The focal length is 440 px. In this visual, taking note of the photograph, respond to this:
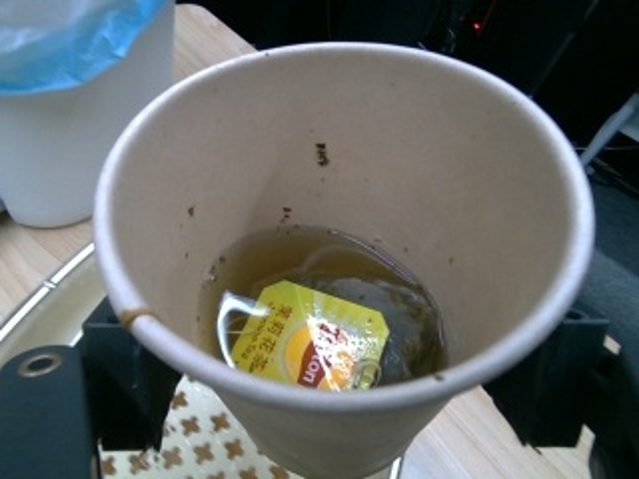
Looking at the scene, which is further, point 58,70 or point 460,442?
point 460,442

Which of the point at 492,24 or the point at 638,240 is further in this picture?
the point at 492,24

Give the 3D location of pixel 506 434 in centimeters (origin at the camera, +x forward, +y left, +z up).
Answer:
(30.2, -12.5, -13.1)

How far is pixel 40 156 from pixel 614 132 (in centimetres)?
193.2

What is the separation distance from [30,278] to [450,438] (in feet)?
1.008

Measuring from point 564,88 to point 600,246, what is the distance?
67.5 cm

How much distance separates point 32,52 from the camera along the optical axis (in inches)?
8.22

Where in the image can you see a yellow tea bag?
[310, 346]

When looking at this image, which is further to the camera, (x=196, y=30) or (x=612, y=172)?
(x=612, y=172)

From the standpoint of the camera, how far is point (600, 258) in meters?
1.597

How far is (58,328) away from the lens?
0.514 ft

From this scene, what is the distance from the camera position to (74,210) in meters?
0.318

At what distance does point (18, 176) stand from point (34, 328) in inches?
7.01

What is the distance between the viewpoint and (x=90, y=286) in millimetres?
167

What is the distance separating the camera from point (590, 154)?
175.7 cm

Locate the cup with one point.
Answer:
(360,150)

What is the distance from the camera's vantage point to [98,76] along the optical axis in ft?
0.872

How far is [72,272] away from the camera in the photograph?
16.0cm

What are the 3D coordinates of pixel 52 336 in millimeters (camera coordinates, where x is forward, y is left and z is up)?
(155, 100, -37)
